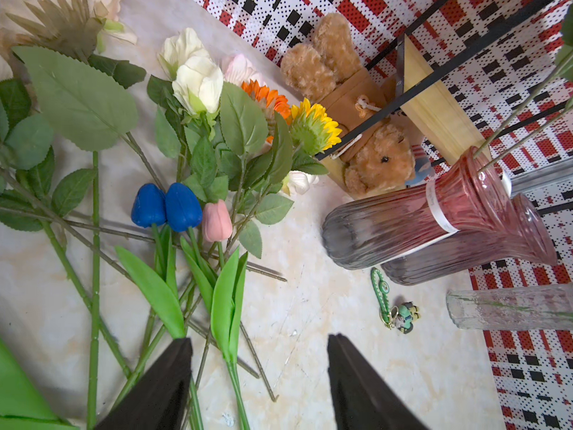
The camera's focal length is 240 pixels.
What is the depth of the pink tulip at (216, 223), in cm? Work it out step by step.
True span ~ 3.9 cm
Edge pixels: (214, 203), (219, 241)
Apparent span = sqrt((219 - 214)**2 + (241 - 203)**2) = 38 px
Distance = focal length * true span / apparent span = 240 * 3.9 / 38 = 24.6 cm
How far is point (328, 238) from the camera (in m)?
0.393
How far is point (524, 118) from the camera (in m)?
0.554
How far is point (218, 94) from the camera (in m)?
0.297
